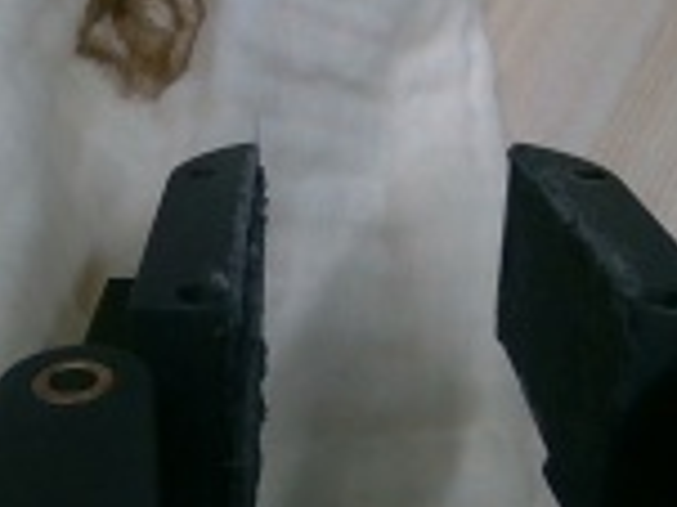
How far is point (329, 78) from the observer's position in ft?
0.42

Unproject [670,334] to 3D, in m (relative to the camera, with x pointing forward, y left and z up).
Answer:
(0.074, -0.024, -0.006)

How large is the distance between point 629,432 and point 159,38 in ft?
0.25

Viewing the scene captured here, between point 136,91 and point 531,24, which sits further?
point 531,24

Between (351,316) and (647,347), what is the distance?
0.06 meters

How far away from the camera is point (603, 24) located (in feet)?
0.49

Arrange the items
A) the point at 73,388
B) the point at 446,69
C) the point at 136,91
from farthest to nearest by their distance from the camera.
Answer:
the point at 446,69 → the point at 136,91 → the point at 73,388

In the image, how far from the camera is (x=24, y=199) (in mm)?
98

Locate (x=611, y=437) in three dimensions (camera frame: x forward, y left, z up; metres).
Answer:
(0.078, -0.021, -0.014)

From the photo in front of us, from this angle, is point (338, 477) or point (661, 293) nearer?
point (661, 293)

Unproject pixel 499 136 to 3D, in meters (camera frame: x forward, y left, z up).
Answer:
(0.140, -0.023, 0.017)

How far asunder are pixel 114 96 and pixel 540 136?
0.205 feet

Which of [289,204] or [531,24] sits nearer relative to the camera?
[289,204]

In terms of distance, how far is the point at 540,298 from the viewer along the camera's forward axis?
92 mm

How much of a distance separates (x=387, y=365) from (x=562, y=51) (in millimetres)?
56

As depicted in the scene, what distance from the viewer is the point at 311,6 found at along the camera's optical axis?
12.7 cm

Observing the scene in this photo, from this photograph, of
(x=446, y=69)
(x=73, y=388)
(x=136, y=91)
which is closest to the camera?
(x=73, y=388)

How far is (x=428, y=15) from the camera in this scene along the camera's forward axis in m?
0.14

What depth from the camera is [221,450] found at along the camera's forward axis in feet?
0.24

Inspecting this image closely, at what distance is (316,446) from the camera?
0.408 feet

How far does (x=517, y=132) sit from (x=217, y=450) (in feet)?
0.27

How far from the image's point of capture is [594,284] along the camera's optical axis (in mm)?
81

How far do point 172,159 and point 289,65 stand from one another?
2.7 cm
